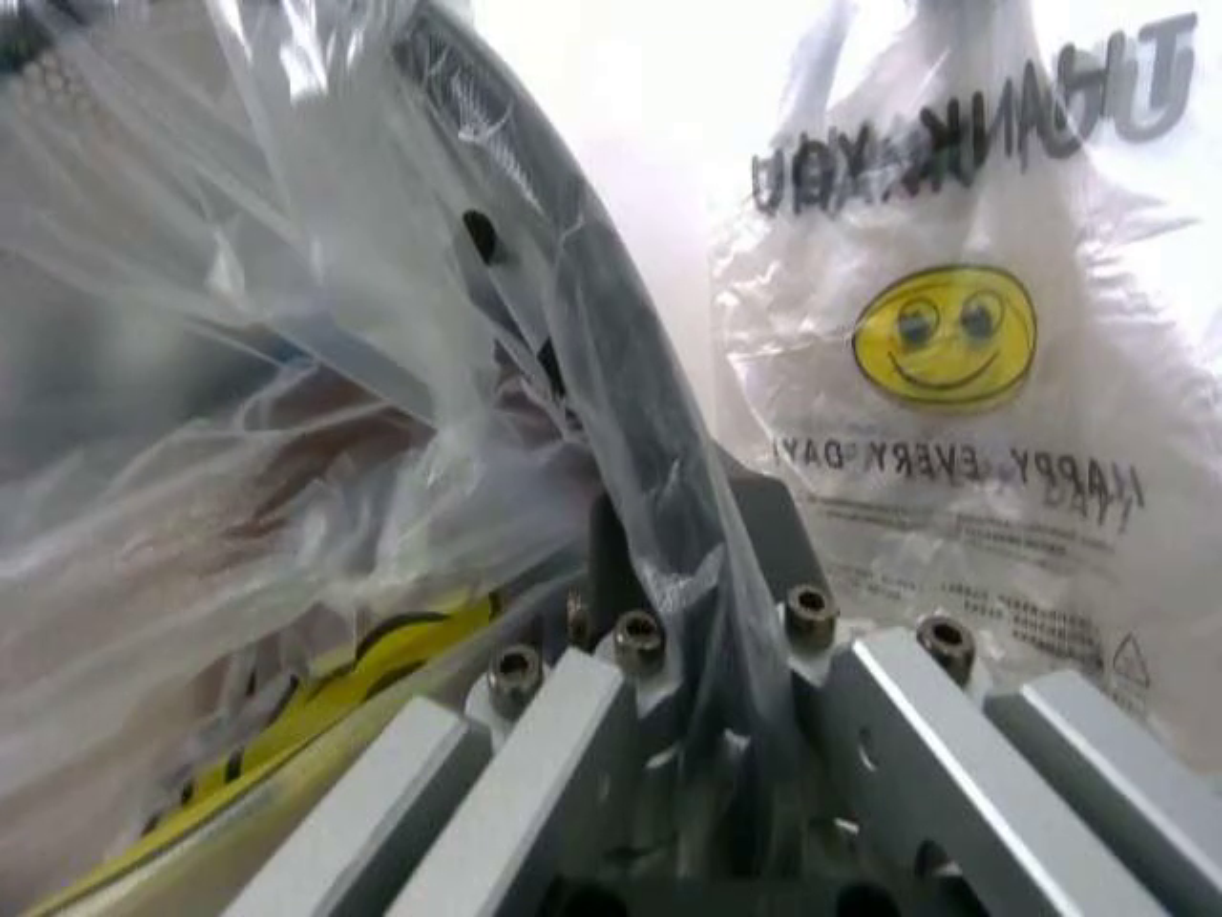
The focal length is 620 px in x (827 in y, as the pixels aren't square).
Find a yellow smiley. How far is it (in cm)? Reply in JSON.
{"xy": [944, 339], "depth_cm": 36.9}
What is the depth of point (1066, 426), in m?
0.31
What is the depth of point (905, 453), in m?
0.39
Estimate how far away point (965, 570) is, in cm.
36.5
